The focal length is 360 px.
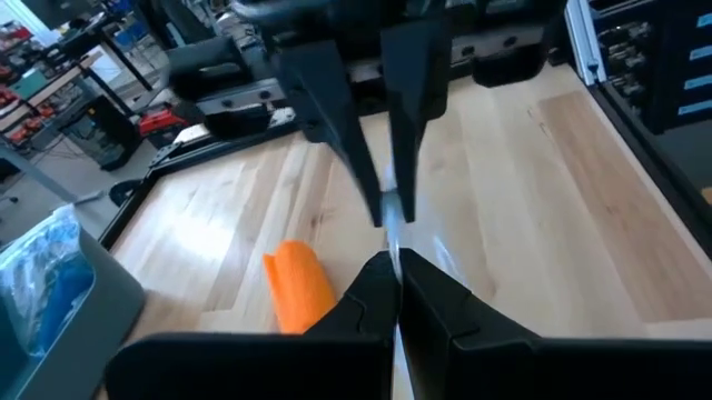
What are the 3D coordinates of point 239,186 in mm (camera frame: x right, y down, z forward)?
(-187, -27, 568)

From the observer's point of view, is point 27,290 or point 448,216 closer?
point 448,216

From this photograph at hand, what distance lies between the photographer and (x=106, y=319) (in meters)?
0.398

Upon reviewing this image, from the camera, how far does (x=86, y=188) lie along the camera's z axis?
10.756ft

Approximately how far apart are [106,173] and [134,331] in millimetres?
3648

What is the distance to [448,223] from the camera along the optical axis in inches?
13.84

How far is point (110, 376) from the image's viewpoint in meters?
0.035

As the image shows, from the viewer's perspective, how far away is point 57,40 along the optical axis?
10.918 ft

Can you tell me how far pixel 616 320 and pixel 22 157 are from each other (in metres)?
3.989

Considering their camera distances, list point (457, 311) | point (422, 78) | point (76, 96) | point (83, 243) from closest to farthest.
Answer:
1. point (457, 311)
2. point (422, 78)
3. point (83, 243)
4. point (76, 96)

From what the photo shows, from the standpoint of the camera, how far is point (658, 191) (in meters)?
0.287

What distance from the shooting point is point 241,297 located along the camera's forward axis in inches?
15.65

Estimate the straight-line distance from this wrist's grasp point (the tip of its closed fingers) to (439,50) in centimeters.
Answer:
9.7

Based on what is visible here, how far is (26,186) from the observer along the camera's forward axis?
10.718 feet

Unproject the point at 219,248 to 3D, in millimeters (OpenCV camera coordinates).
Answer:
(-183, 60, 476)

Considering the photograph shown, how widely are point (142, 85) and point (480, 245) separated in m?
4.509

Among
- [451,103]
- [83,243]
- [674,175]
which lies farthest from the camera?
[451,103]

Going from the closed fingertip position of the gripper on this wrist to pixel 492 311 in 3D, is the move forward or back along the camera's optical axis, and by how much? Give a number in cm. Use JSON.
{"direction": "back", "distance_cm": 4.3}

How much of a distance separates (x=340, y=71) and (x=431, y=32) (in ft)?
0.131

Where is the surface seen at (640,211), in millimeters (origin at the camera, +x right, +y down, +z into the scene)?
(224, 7, 283)

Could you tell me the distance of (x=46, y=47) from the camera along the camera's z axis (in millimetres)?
3211

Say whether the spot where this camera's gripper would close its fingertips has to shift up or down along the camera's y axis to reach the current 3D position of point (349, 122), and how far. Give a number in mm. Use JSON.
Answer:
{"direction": "up", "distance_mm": 53}

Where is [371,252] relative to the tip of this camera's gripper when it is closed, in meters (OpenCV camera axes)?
(0.003, 0.031, 0.257)

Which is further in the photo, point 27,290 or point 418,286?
point 27,290

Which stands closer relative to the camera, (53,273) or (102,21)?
(53,273)

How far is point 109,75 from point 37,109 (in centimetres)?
93.2

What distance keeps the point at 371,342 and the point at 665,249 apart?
1.027ft
